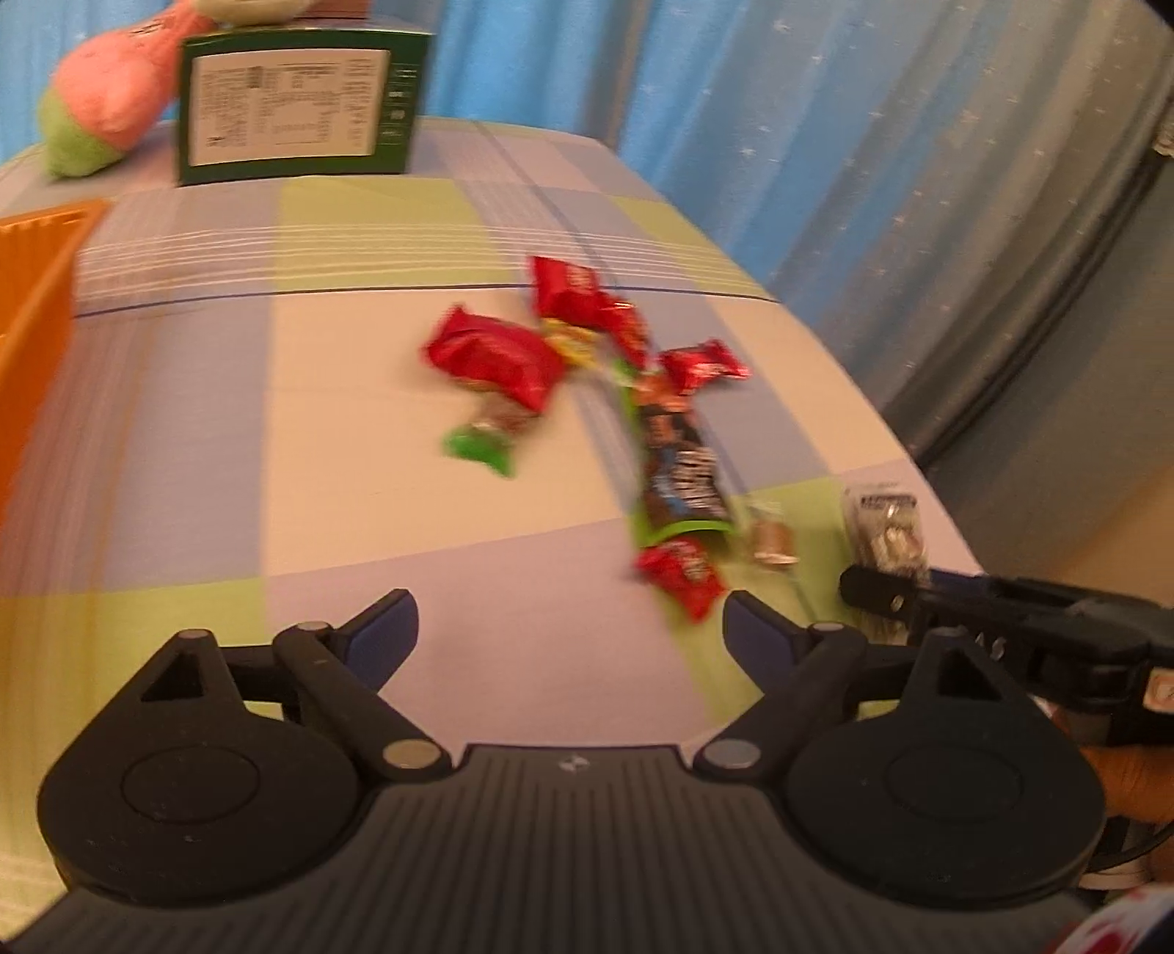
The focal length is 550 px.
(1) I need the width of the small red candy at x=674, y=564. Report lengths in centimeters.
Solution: 2.2 cm
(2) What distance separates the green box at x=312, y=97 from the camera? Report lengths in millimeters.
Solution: 319 mm
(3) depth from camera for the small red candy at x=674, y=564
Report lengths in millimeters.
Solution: 209 mm
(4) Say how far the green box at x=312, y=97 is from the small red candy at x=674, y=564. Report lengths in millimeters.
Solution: 419 mm
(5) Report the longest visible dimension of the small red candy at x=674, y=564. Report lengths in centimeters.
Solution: 3.2 cm
